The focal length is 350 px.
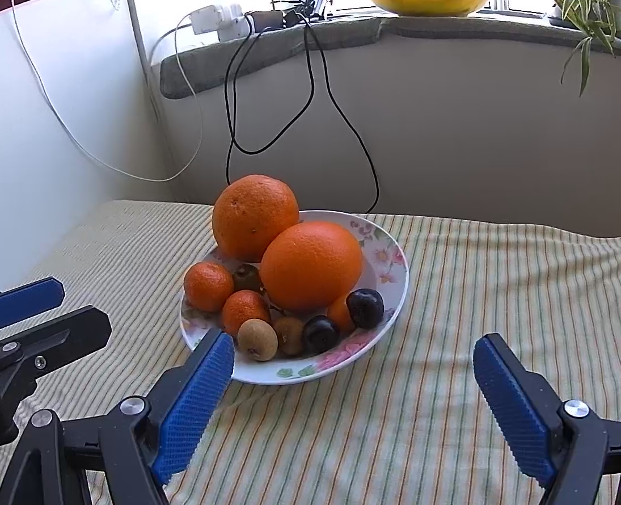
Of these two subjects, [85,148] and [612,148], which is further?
[85,148]

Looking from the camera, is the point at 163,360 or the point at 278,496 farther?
the point at 163,360

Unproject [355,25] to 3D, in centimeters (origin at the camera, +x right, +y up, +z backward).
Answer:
(5.2, 30.2, -39.1)

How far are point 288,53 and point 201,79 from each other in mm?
170

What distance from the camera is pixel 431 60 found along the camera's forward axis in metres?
0.385

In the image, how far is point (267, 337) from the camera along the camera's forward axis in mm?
214

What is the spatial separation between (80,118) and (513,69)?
0.652 metres

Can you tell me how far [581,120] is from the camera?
0.343 metres

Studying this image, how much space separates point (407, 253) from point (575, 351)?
0.164 m

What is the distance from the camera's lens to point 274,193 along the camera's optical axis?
0.263 meters

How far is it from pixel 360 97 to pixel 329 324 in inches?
14.21

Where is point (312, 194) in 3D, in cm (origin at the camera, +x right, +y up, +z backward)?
(0.3, 9.9, -59.1)

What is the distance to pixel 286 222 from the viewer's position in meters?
0.265

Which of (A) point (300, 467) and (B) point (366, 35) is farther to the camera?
(B) point (366, 35)

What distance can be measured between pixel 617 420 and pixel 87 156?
2.352 ft

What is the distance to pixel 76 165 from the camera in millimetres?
468

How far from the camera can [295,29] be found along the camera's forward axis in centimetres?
42.6

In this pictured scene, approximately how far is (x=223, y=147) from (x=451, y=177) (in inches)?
15.39

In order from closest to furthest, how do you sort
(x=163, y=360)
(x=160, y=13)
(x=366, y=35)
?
(x=163, y=360) < (x=366, y=35) < (x=160, y=13)

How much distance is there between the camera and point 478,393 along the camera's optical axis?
0.603 ft

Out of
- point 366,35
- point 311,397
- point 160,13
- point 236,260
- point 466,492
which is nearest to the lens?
point 466,492

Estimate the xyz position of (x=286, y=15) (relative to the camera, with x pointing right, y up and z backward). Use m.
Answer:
(-0.051, 0.387, -0.480)

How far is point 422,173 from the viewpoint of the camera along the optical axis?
19.52 inches
